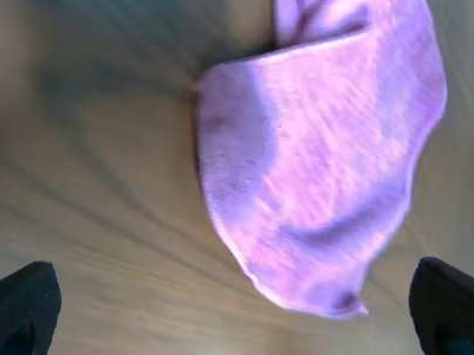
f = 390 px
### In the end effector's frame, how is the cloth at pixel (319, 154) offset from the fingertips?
2.7 in to the right, 2.3 in down, 7.0 in forward

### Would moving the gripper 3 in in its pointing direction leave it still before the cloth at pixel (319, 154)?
yes

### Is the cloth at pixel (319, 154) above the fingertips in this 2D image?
yes

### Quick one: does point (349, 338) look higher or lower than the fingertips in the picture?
lower

